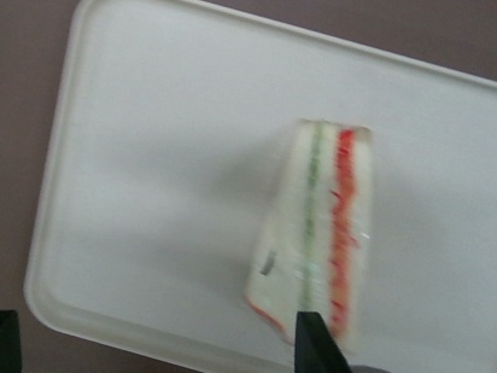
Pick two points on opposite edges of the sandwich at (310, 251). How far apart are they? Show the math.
True span ≈ 14.3 cm
Endpoints: (291, 339), (338, 124)
Apparent span = √((338 - 291)² + (339 - 124)²) = 220 px
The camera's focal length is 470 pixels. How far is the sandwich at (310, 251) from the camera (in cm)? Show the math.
Distance from the camera = focal length · true span / apparent span = 470 · 14.3 / 220 = 30.6 cm
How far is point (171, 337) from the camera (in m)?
0.371
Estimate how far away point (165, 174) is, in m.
0.340
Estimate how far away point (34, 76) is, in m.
0.333
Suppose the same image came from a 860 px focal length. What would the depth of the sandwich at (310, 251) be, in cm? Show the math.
Distance from the camera = focal length · true span / apparent span = 860 · 14.3 / 220 = 55.9 cm
